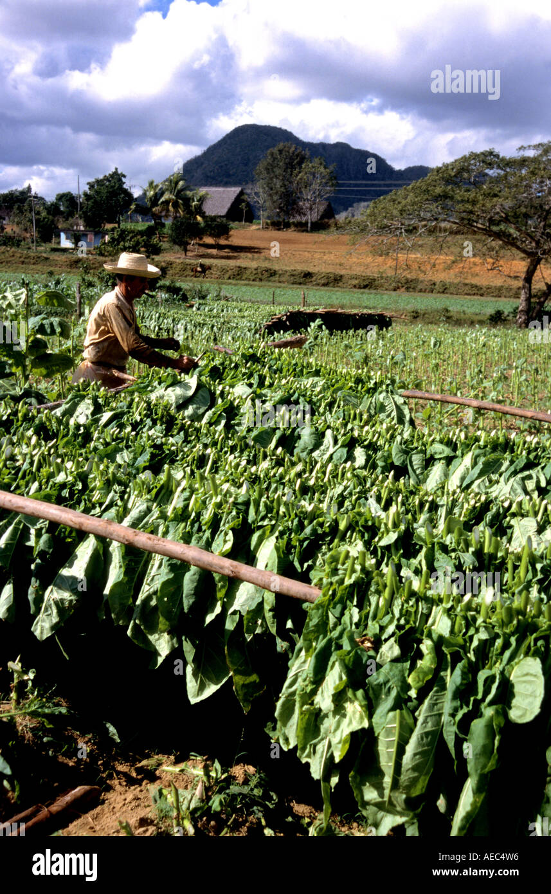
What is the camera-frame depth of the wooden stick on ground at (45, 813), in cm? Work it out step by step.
Edges: (0, 835), (100, 792)
True size across the line of sight ≈ 43.7 cm
Size in the image = √((100 − 0)² + (835 − 792)²) = 109 px
Focal length ≈ 680 px
Distance from the camera = focal length × true size ÷ size in the image = 680 × 43.7 ÷ 109 = 272.6 cm
